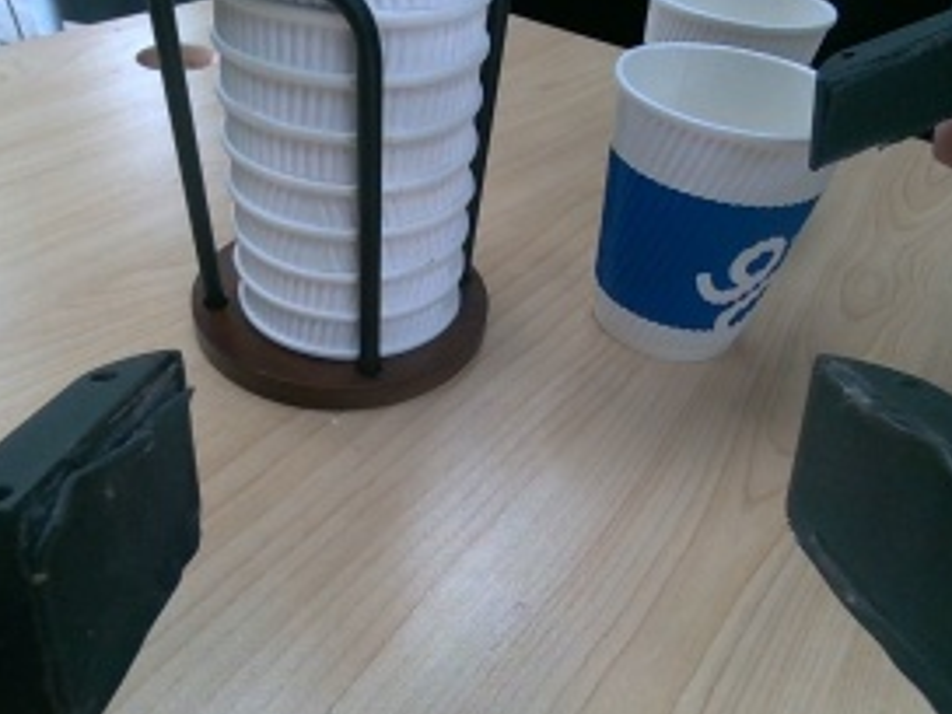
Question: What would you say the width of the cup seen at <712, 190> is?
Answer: Probably around 6 centimeters.

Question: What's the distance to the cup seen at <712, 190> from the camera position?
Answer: Its depth is about 23 centimeters.

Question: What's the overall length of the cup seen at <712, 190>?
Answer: 11 centimeters or so.

